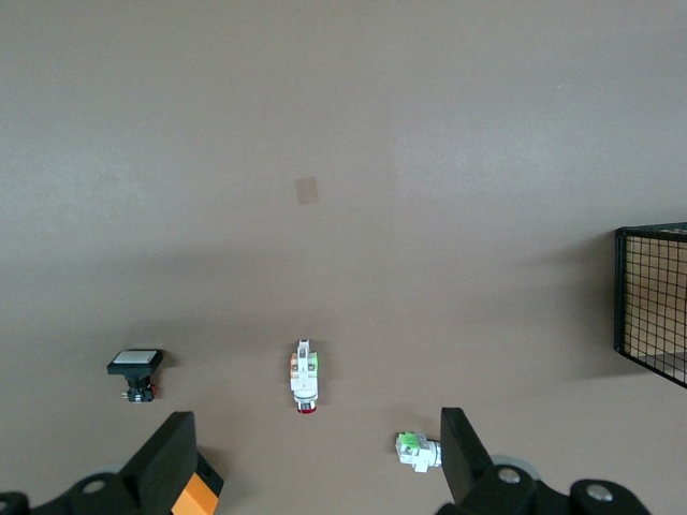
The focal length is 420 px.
What would a ruler say the red button at <306, 378> is, lengthwise, in centimeters?
8.5 centimetres
How broad is the red button at <306, 378>, in centimeters?
3.2 centimetres
